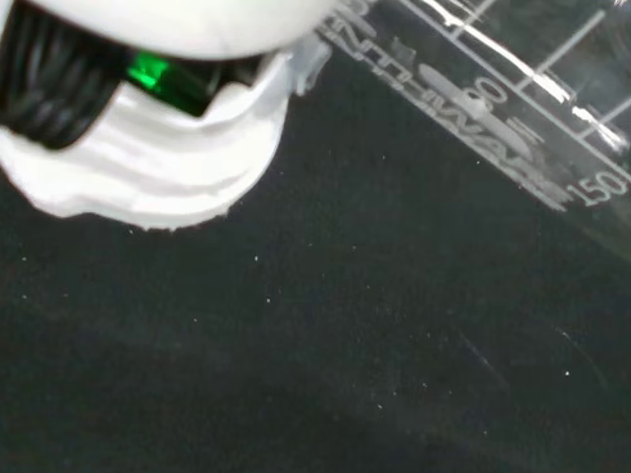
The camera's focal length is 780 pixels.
the surface at (70, 289) depth from viewpoint: 0.216 m
the surface at (372, 463) depth from viewpoint: 0.238 m
the surface at (1, 255) depth from viewpoint: 0.212 m
the surface at (109, 332) depth from viewpoint: 0.218 m
the surface at (608, 426) depth from viewpoint: 0.273 m
